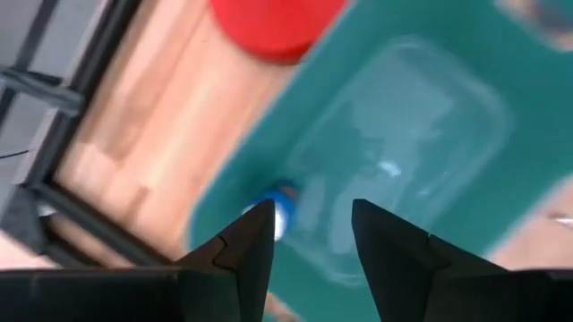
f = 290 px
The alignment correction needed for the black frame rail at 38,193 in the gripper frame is 28 cm left and 8 cm down.
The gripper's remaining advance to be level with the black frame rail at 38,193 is 19 cm.
